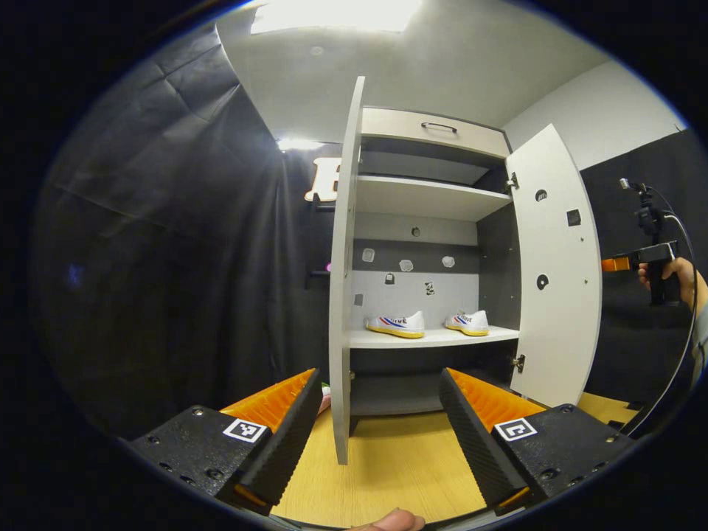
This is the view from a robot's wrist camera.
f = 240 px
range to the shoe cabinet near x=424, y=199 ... 68.8 centimeters
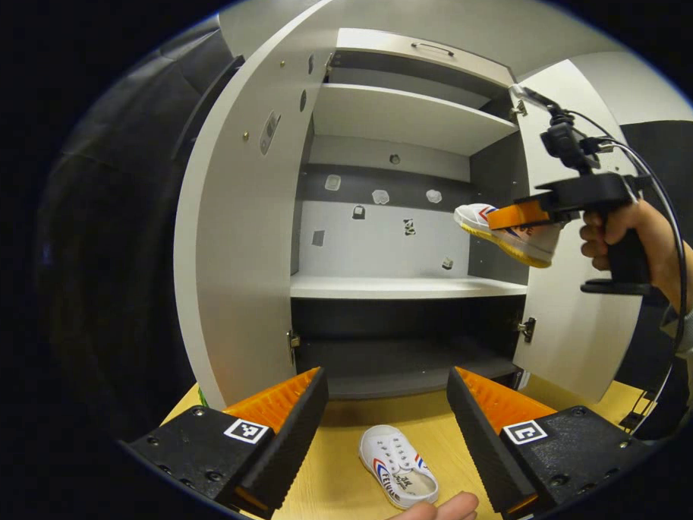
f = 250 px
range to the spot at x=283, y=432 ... 7.4 centimeters
